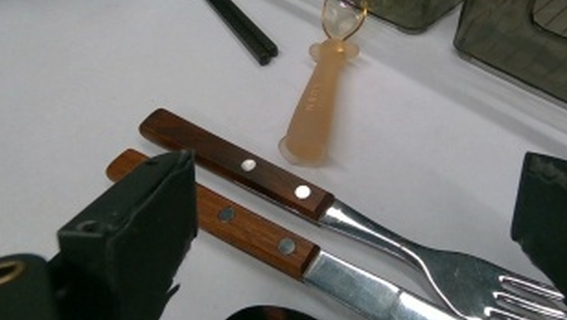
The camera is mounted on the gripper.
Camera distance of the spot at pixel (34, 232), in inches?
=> It's 6.7 in away.
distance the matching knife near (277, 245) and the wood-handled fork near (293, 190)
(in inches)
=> It's about 0.9 in.
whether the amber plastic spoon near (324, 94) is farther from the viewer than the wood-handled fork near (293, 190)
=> Yes
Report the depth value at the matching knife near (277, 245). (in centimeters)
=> 14.2 cm from the camera.
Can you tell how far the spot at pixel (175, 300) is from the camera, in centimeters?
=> It's roughly 14.4 cm from the lens.
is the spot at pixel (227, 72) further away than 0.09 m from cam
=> Yes
